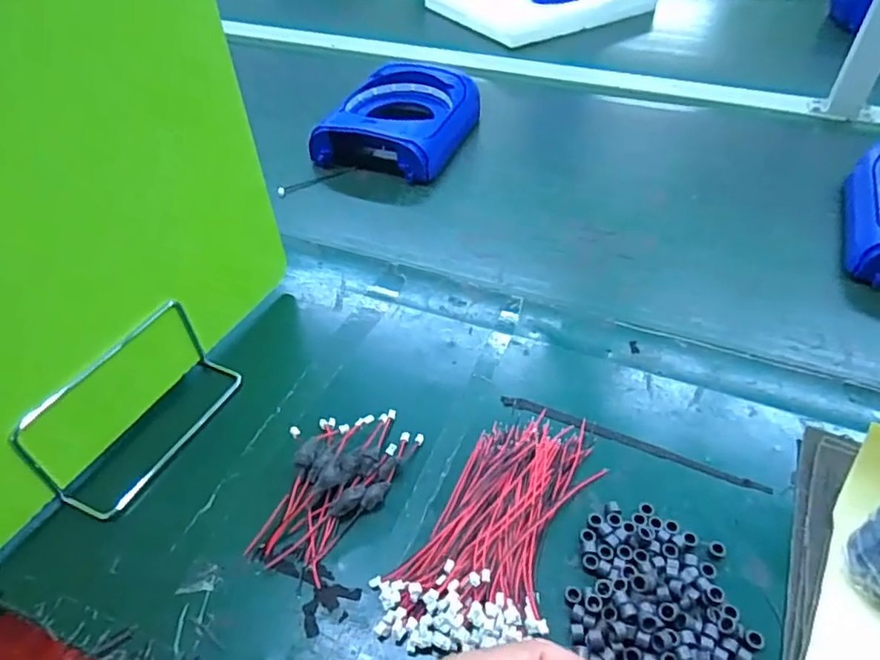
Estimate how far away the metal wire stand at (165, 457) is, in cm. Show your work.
Edge pixels: (44, 484), (204, 349)
True size ≈ 15.7 cm
Apparent size = √((204 − 44)² + (484 − 349)²) = 209 px
Focal length ≈ 580 px
Distance = focal length × true size / apparent size = 580 × 15.7 / 209 = 43.6 cm
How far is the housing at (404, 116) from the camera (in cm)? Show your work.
Edge pixels: (316, 125), (476, 125)
True size ≈ 21.6 cm
Apparent size = 476 − 316 = 160 px
Distance = focal length × true size / apparent size = 580 × 21.6 / 160 = 78.3 cm
